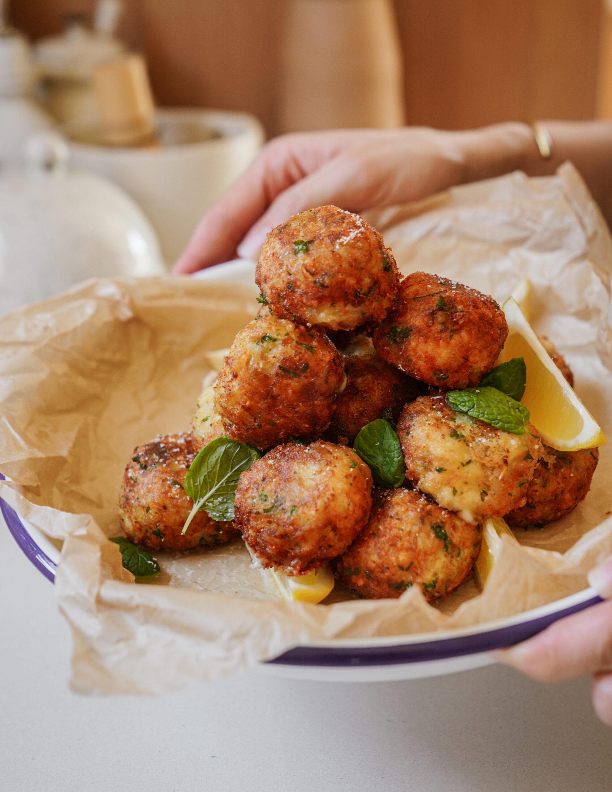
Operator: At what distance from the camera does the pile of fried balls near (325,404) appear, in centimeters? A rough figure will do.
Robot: About 43 centimeters.
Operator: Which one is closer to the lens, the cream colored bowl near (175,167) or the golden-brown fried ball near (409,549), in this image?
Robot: The golden-brown fried ball.
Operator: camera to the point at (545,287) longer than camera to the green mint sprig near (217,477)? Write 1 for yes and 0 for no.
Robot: 1
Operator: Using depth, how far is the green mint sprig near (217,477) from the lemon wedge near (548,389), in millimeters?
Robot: About 136 millimeters.
